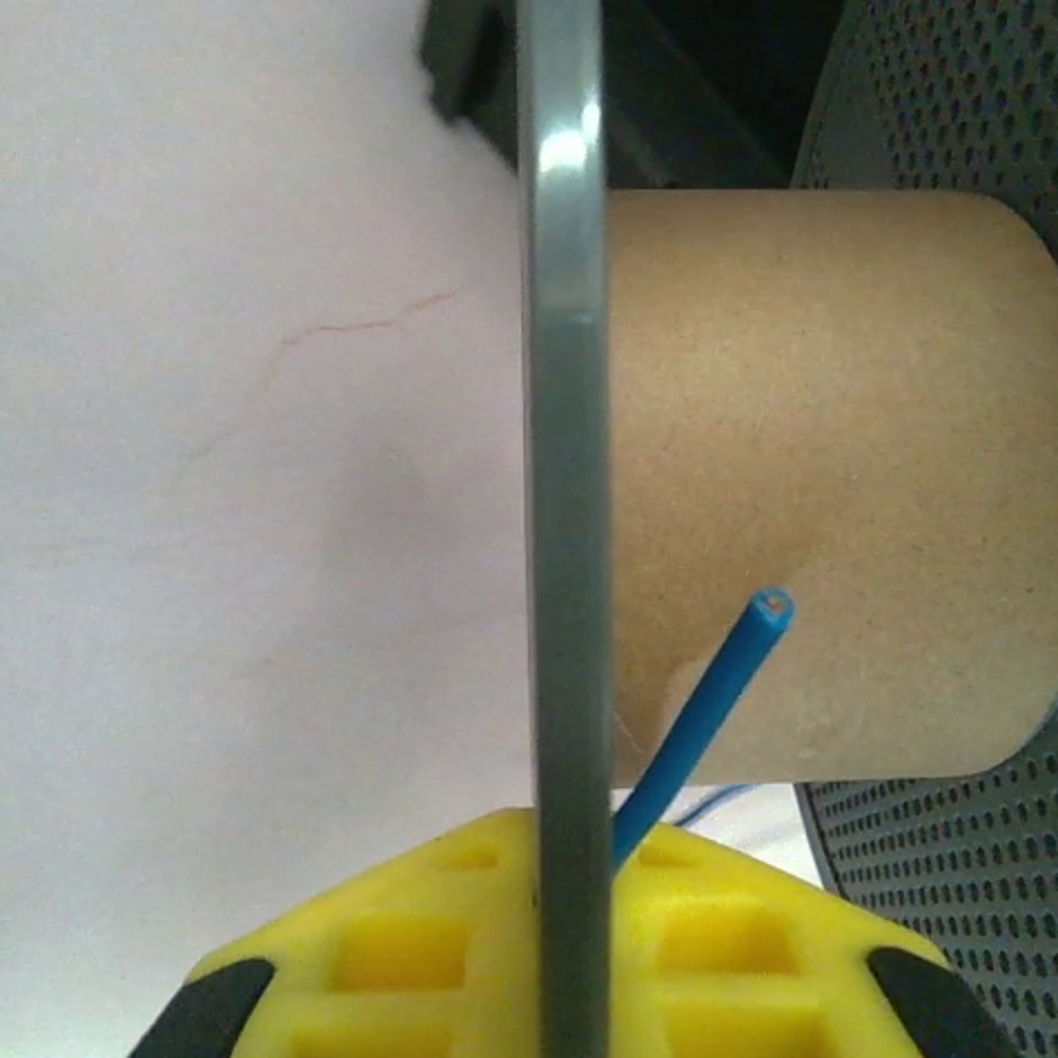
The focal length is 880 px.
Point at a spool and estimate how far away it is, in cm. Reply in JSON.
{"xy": [856, 422], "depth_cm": 9.2}
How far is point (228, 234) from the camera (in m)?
0.309
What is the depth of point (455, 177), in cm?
33.5
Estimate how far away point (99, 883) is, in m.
0.270
